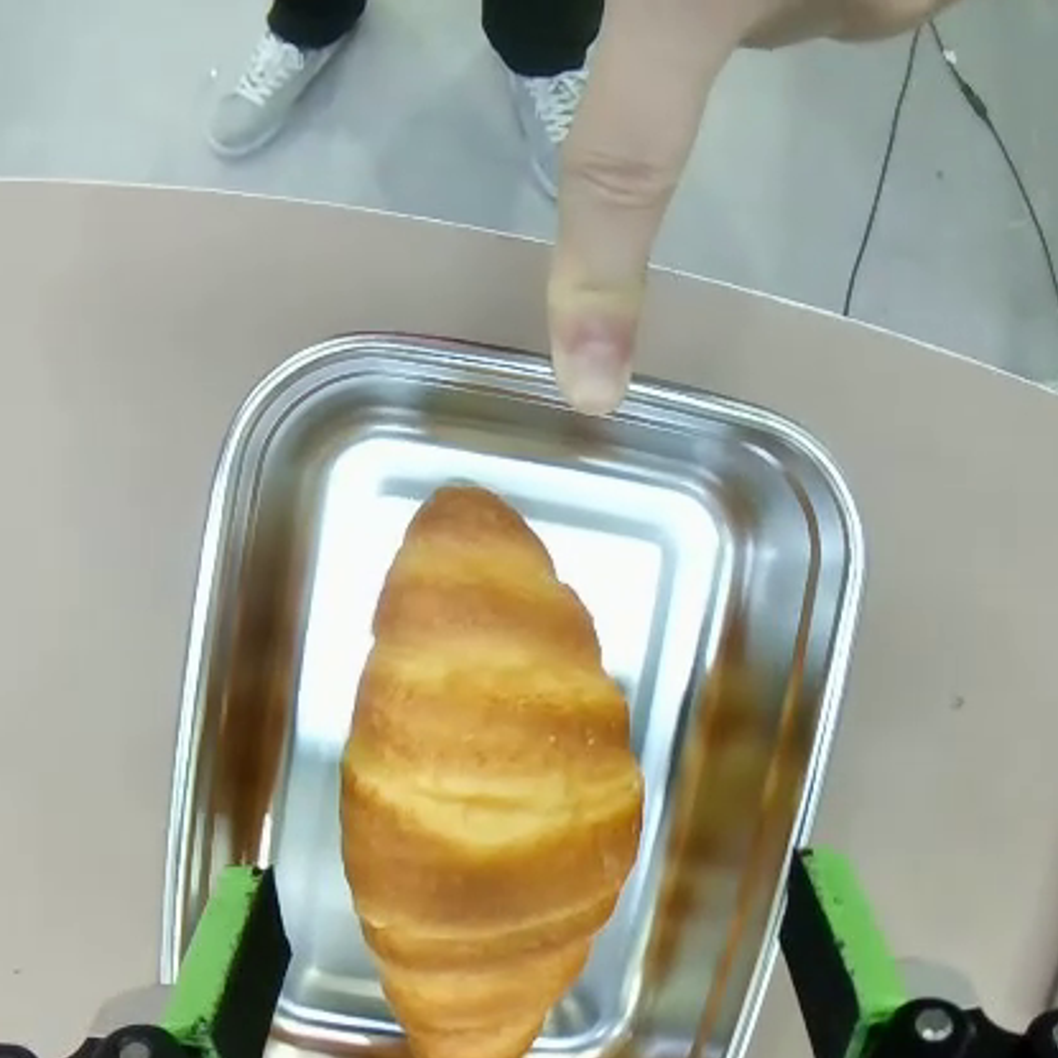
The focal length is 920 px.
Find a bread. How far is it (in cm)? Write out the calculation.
Location: (490, 773)
Edge pixels: (342, 787), (641, 787)
Span in pixels = 641 - 342 = 299 px
True span ≈ 6.4 cm
Depth = focal length * true span / span in pixels = 920 * 6.4 / 299 = 19.7 cm
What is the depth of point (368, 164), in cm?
105.0
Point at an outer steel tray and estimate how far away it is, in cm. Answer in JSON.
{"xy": [699, 521], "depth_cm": 22.0}
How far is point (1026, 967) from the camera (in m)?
0.254
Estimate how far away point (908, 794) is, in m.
0.242
